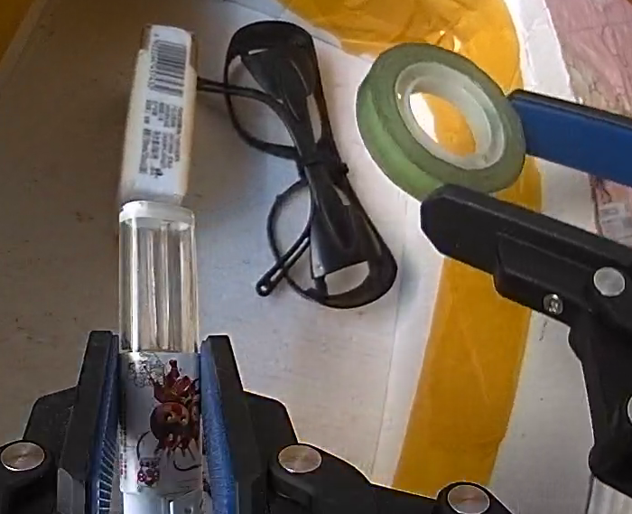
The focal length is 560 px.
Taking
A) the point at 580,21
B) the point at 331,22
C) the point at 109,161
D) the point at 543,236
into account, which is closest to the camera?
the point at 543,236

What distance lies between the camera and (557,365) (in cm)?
18.3

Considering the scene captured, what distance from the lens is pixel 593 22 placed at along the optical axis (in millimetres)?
514

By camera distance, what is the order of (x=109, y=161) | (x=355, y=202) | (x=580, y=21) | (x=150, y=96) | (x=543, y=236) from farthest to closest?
(x=580, y=21), (x=355, y=202), (x=109, y=161), (x=150, y=96), (x=543, y=236)

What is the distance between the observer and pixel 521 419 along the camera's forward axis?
19.0 centimetres

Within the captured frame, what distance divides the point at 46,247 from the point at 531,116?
0.185m

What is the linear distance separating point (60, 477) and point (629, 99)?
1.933 feet

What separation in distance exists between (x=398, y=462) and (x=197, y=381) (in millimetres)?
162

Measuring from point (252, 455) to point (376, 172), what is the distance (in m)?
0.231

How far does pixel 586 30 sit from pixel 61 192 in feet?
1.715

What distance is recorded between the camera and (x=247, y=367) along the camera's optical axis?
23.7cm

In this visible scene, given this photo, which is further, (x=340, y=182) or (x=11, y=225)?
(x=340, y=182)

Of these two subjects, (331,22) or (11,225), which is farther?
(331,22)

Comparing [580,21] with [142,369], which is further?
[580,21]

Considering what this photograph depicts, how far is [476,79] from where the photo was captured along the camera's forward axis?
145mm

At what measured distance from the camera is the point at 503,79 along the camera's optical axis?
24.5 centimetres

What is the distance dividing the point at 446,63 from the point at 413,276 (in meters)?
0.153

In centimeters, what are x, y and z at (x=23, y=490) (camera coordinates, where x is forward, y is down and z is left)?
(6.7, 3.5, 3.9)

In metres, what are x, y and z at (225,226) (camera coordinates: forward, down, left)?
(0.249, -0.014, 0.041)

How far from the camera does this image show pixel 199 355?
0.120 metres

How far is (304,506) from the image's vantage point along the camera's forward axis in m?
0.077

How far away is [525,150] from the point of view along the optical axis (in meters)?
0.141

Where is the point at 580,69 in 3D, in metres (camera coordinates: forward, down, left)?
(0.457, -0.160, -0.257)
